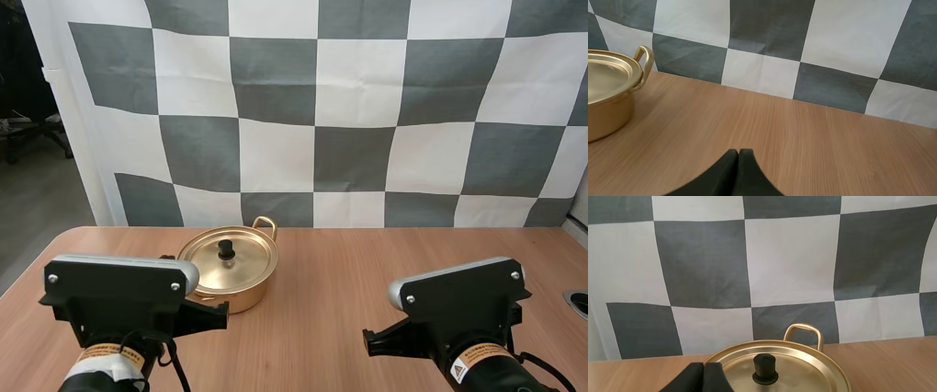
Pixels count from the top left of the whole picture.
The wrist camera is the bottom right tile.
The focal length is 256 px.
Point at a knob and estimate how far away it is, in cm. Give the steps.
Location: (766, 369)
Endpoints: (765, 353), (765, 384)
Apparent size = 384 - 353 = 31 px
Actual size ≈ 3.3 cm
Distance = focal length · actual size / apparent size = 256 · 3.3 / 31 = 27.3 cm
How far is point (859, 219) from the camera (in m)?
0.41
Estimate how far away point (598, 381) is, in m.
0.42
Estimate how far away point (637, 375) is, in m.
0.43
